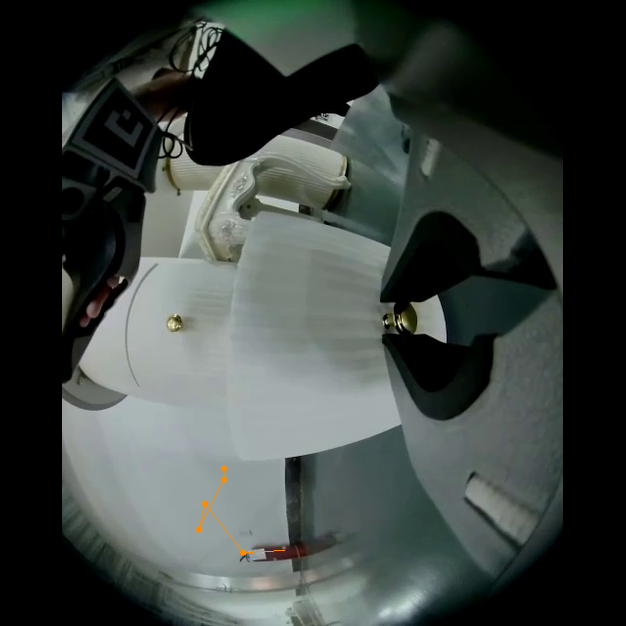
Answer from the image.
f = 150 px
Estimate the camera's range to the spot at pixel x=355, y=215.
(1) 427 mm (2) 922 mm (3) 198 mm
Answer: (1) 427 mm
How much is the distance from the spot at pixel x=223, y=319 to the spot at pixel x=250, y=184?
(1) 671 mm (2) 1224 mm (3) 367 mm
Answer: (3) 367 mm
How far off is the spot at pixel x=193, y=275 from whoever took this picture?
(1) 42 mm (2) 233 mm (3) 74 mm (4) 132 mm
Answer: (2) 233 mm
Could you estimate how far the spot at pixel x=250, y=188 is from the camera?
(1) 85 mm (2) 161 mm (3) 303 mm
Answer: (3) 303 mm
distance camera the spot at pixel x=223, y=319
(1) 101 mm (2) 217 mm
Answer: (2) 217 mm
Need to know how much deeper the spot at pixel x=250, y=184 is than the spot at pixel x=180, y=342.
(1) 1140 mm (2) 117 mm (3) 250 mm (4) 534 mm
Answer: (2) 117 mm
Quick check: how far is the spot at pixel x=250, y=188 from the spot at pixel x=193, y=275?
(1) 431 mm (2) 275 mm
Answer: (2) 275 mm
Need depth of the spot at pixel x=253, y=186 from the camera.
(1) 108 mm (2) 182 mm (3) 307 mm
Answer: (3) 307 mm
